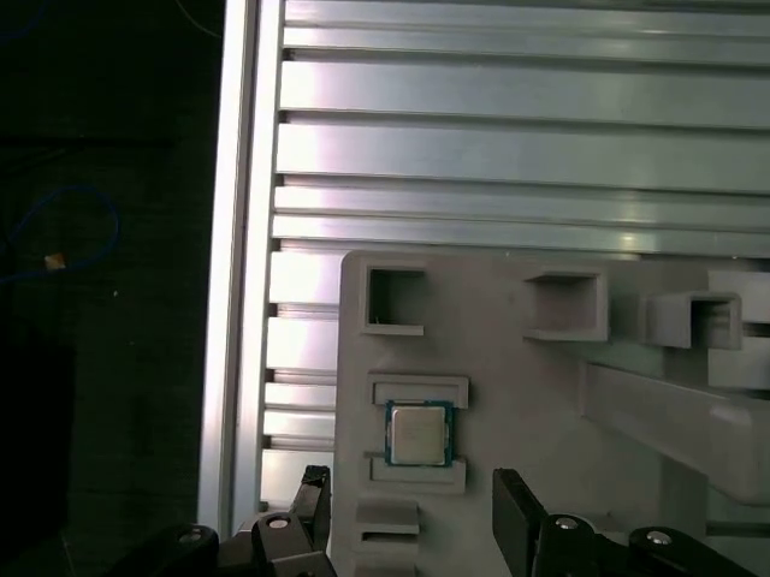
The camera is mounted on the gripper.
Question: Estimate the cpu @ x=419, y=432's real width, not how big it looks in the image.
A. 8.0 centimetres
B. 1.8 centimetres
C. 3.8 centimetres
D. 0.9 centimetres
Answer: C

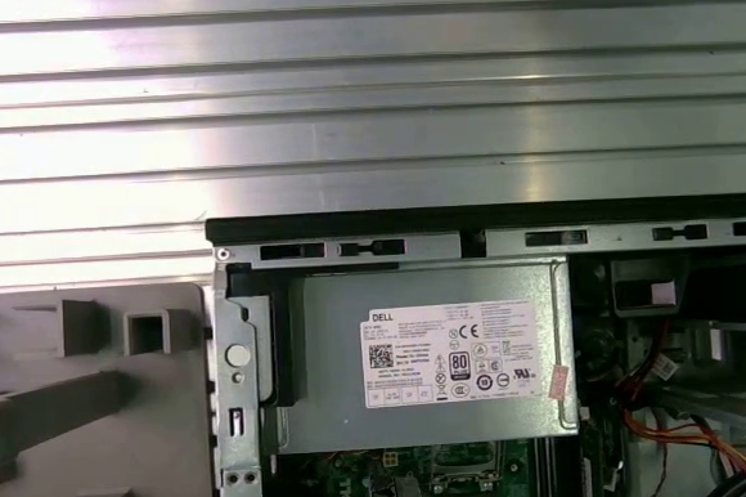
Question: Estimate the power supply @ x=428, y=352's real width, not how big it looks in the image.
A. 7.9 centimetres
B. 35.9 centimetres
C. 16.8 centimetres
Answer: A

